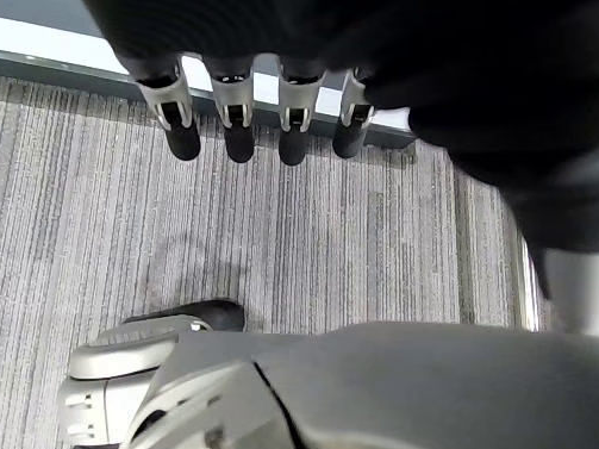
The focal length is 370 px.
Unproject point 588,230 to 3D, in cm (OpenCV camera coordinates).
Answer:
(6.3, 0.1, 8.2)

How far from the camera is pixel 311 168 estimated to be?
2.237 ft

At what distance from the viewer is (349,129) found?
0.17 meters

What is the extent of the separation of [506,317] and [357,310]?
323mm

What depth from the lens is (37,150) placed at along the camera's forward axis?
55.1cm

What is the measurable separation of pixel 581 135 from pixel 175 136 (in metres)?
0.13

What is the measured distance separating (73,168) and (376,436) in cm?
62.9

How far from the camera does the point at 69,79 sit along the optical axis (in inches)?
21.03

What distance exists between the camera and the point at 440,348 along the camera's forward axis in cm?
7.5

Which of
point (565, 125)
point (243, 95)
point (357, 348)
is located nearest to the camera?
point (565, 125)

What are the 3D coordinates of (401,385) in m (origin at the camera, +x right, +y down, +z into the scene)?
(0.019, 0.031, 0.070)

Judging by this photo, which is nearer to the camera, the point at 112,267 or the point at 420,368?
the point at 420,368

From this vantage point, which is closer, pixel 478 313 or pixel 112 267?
pixel 112 267

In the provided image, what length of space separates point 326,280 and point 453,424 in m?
0.60

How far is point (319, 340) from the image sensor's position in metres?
0.10

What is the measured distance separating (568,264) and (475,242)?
729mm

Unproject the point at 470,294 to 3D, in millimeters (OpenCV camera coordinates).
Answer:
(336, 138, 732)

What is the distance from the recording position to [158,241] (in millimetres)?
580

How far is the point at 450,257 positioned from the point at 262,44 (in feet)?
2.39

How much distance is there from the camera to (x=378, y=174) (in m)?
0.72

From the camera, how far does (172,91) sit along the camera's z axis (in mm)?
122

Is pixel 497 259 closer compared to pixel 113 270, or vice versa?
pixel 113 270

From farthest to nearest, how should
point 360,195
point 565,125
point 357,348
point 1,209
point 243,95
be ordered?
point 360,195, point 1,209, point 243,95, point 357,348, point 565,125
